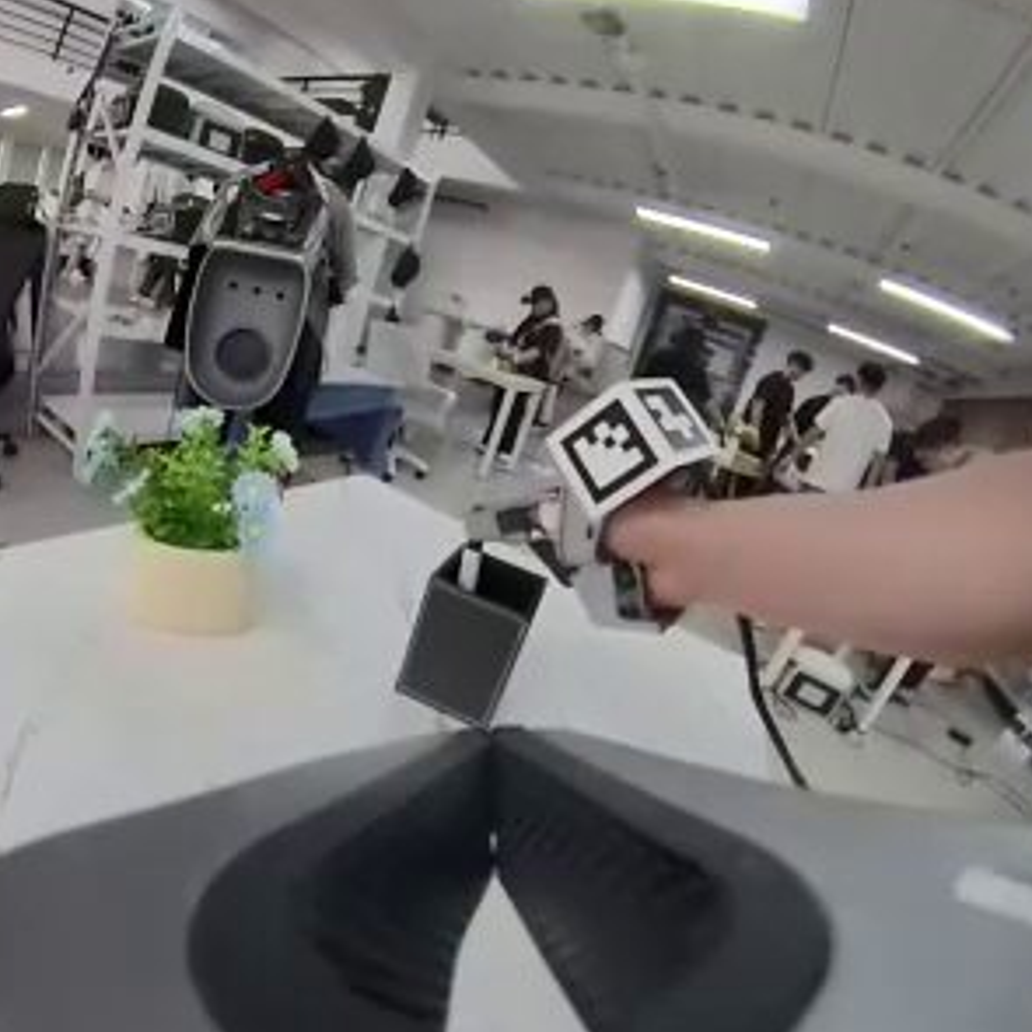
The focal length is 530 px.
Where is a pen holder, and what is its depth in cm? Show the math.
Pixel: (474, 634)
Endpoints: (418, 612), (519, 652)
Span in the image = √((519 - 418)² + (652 - 612)²) = 109 px
Real span ≈ 8.6 cm
Distance from the camera = focal length × real span / span in the image = 530 × 8.6 / 109 = 41.8 cm
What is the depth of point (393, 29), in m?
2.830
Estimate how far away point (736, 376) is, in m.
4.569
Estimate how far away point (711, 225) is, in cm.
397.5
